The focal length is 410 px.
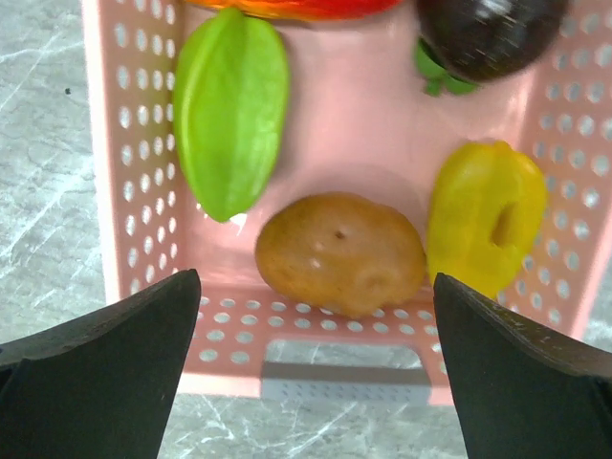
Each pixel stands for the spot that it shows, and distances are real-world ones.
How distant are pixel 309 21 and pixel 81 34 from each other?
0.119 m

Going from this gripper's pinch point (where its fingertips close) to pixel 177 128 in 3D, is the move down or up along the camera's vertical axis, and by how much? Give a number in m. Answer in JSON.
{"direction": "up", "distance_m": 0.063}

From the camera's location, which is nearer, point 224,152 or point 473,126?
point 224,152

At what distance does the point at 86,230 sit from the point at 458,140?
0.745 feet

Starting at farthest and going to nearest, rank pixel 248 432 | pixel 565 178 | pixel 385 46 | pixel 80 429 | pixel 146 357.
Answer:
pixel 248 432 → pixel 385 46 → pixel 565 178 → pixel 146 357 → pixel 80 429

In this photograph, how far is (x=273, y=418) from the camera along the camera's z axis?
0.978 ft

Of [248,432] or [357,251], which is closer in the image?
[357,251]

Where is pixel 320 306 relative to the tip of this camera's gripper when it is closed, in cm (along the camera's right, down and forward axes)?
(0.4, 2.2, 6.7)

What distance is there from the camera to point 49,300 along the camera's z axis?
0.273 meters

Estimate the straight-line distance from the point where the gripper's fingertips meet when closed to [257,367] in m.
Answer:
0.070

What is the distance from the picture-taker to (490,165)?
0.189 m

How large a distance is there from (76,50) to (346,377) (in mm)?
218

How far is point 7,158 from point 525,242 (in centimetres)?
28.9

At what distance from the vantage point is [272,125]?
19.3cm

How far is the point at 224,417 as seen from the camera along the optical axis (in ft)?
0.981

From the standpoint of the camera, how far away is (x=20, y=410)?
0.067m

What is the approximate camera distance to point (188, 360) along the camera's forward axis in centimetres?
19.6

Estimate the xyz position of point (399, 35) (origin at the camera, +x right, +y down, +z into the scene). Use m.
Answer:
(0.050, -0.102, 0.215)

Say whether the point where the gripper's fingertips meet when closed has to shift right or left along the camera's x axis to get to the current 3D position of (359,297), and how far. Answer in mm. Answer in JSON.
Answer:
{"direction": "right", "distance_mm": 23}

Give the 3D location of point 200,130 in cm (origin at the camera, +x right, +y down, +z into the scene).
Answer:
(-4.6, -4.3, 18.4)

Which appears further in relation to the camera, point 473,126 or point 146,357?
point 473,126

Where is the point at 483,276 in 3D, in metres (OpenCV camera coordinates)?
(0.093, 0.025, 0.210)

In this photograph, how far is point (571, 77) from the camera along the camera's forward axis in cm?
18.8

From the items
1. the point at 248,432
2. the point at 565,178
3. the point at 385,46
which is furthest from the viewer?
the point at 248,432

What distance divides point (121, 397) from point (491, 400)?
85 millimetres

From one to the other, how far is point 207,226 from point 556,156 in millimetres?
194

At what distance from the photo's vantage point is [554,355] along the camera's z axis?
74 mm
